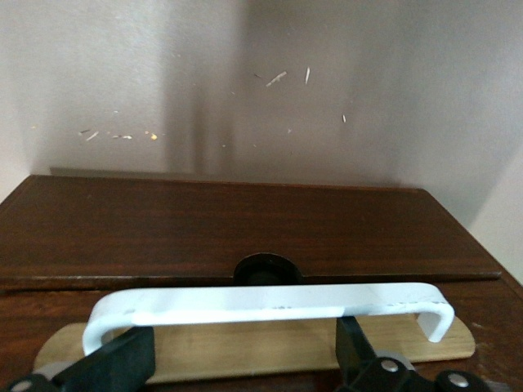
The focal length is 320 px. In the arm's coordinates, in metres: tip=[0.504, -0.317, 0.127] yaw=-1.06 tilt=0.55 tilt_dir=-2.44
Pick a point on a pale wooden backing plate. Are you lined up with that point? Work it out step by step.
Pale wooden backing plate: pixel (252, 347)
Where the gripper would land: (232, 182)
Offset right in the picture ≈ 0.003 m
Offset up in the picture ≈ 0.007 m (measured parallel to the ground, though from here the point appears below the landing spot)
Picture right, in the arm's axes = (cos(yaw), sin(yaw)) = (cos(-1.06), sin(-1.06)) = (0.489, -0.872)
Picture up, in the arm's axes = (-sin(yaw), cos(yaw)) = (0.872, 0.489)
Move = offset right × picture right + offset up × picture up = 0.003 × (0.489, -0.872) + 0.007 × (0.872, 0.489) = (0.008, 0.001) m
New position = tip + move = (0.504, -0.317) + (0.008, 0.001) = (0.512, -0.316) m
Distance to move = √(0.008² + 0.001²) = 0.008 m
Lined up (within 0.02 m)? 0.008 < 0.02, so yes
